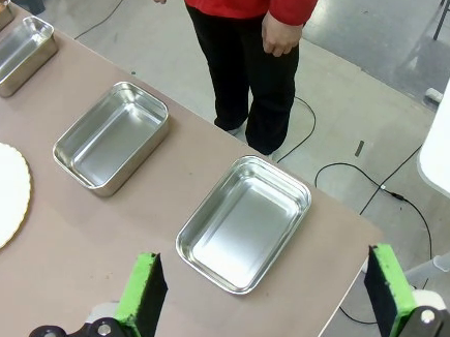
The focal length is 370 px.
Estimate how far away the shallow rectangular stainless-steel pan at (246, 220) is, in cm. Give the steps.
Real size ~ 18.9 cm
Edge pixels: (206, 275), (281, 170)
Size in the image = sqrt((281 - 206)**2 + (275 - 170)**2) = 129 px
Depth = focal length * real size / size in the image = 370 * 18.9 / 129 = 54.2 cm
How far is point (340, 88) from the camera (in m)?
1.79
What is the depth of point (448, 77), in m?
1.84
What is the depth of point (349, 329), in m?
1.28
